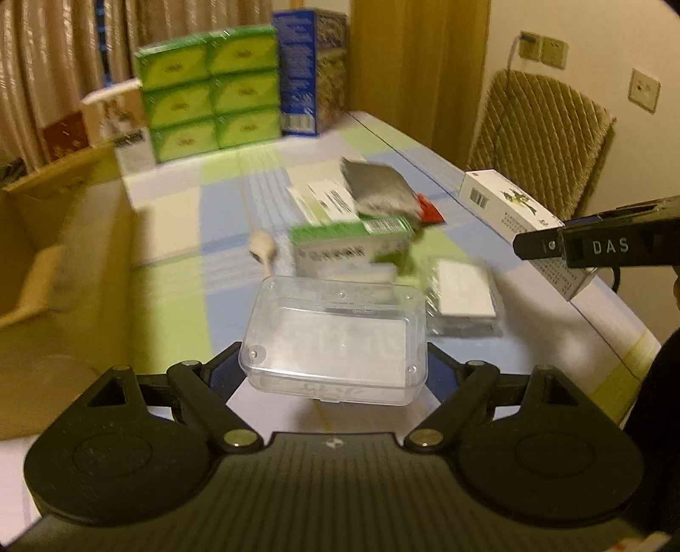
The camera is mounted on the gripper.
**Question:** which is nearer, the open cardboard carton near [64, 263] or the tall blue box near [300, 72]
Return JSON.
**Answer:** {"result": "open cardboard carton"}

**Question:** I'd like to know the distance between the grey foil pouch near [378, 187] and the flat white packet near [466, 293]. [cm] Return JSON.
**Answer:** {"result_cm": 16.9}

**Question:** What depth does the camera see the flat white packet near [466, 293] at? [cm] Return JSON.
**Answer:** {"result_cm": 25.8}

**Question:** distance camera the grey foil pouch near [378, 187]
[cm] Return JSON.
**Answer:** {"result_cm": 36.1}

